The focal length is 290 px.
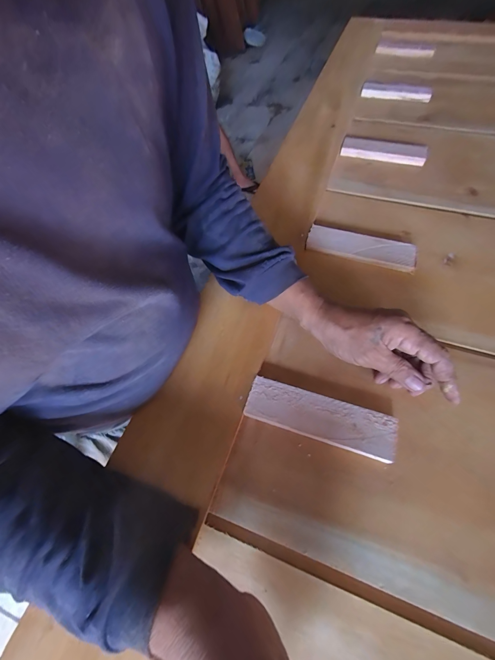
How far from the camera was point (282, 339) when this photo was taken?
369 mm

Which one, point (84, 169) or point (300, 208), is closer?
point (84, 169)

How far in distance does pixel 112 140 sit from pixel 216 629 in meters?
0.318

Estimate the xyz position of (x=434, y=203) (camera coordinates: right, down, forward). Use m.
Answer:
(0.311, -0.210, 0.484)

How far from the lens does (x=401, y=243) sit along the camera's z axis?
0.430 m

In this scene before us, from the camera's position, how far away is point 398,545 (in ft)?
0.849

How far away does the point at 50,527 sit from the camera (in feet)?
0.697

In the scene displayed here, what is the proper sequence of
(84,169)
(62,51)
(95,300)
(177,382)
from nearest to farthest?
1. (62,51)
2. (84,169)
3. (95,300)
4. (177,382)

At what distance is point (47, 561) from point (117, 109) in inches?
12.00

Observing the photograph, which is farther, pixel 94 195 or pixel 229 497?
pixel 229 497

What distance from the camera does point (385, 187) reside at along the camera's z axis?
0.524m

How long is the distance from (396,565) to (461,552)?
0.059m

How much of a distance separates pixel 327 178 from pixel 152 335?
43.9 cm

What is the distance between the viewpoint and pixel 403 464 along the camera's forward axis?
0.293 m

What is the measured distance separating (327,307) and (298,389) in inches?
3.81

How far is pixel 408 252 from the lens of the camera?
418 millimetres

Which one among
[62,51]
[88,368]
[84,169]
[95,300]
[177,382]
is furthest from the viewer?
[177,382]

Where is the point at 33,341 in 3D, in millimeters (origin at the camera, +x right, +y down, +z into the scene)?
(-144, 7, 195)

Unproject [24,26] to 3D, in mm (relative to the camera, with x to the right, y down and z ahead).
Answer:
(-105, -143, 137)

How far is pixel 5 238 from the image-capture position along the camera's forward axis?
6.42 inches

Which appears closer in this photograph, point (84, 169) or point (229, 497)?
point (84, 169)

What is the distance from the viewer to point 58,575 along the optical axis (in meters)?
0.199

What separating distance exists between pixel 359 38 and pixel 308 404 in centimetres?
104.6
